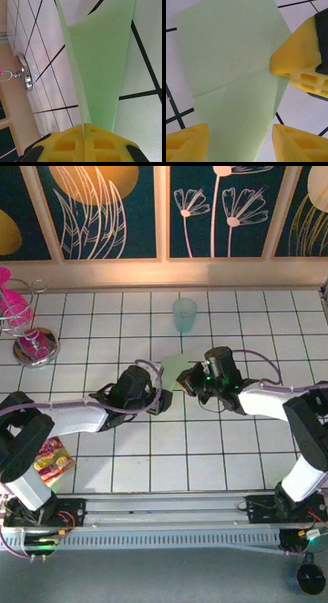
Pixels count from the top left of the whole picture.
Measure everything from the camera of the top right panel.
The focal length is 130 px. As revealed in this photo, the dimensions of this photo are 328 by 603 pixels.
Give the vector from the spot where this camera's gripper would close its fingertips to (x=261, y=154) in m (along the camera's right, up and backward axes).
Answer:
(0.020, -0.044, -0.049)

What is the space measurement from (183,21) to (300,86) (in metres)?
0.157

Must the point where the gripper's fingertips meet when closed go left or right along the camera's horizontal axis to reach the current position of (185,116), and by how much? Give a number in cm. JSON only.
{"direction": "left", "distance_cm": 5.7}

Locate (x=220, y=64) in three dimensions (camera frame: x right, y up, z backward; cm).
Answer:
(-2.9, 1.9, -14.5)

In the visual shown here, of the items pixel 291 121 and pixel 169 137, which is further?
pixel 291 121

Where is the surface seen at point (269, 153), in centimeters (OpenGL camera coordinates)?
(2.4, -7.9, -14.5)

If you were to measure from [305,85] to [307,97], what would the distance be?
10.0cm

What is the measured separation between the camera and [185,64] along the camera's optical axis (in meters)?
0.148

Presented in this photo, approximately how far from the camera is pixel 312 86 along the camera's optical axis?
9.9 cm

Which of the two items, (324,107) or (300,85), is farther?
(324,107)

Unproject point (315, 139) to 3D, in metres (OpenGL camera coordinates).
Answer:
(0.035, -0.030, -0.070)

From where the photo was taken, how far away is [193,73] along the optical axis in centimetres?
14.5

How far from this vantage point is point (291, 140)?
0.225 ft

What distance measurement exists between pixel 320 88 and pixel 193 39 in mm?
142

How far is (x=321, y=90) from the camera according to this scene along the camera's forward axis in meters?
0.095

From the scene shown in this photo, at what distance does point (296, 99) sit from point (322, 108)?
4.3 cm

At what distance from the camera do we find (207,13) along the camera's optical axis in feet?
0.559

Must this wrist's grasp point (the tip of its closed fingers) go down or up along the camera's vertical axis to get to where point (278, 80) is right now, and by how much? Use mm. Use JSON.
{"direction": "up", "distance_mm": 35}

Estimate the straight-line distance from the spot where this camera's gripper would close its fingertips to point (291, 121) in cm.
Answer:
9.7

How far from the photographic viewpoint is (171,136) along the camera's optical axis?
0.069m

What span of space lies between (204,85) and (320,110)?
6.26 inches

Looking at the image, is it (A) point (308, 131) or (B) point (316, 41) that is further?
(A) point (308, 131)

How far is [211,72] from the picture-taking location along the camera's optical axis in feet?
0.468

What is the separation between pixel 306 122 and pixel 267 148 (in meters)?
0.064

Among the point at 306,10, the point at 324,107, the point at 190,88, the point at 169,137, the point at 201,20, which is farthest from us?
the point at 306,10

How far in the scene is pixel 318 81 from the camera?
3.19 inches

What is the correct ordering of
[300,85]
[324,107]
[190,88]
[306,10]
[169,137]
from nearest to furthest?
[169,137]
[300,85]
[190,88]
[324,107]
[306,10]
